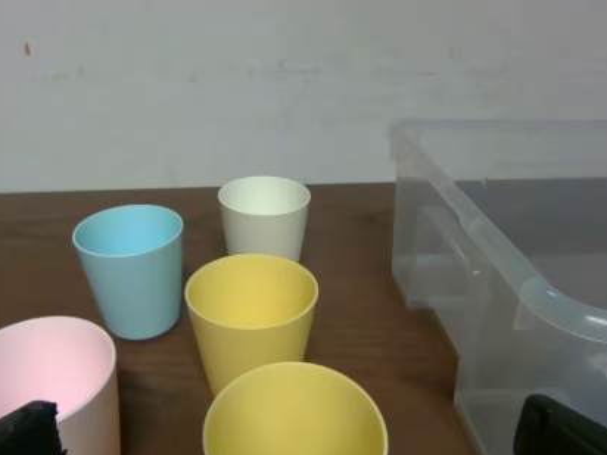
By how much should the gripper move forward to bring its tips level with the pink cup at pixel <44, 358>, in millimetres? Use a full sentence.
Counting only the direction the gripper points, the pink cup at pixel <44, 358> is ahead of the jaw tips by 136 mm.

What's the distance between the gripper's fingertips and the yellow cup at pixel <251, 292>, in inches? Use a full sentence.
The gap between the jaw tips and the yellow cup at pixel <251, 292> is about 8.8 in.

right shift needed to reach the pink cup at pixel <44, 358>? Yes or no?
no

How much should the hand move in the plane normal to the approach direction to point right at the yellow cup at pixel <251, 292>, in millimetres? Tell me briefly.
Move 18 mm left and 90 mm down.

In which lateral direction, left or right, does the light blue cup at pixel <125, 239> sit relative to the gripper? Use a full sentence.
To line up with the light blue cup at pixel <125, 239>, the gripper must shift left.

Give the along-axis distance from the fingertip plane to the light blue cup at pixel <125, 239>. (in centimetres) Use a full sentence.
Looking down the gripper's axis, the fingertips are behind the light blue cup at pixel <125, 239> by 26.0 cm.

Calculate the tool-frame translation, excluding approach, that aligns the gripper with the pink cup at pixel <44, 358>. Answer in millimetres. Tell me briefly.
Move 126 mm left and 92 mm down.

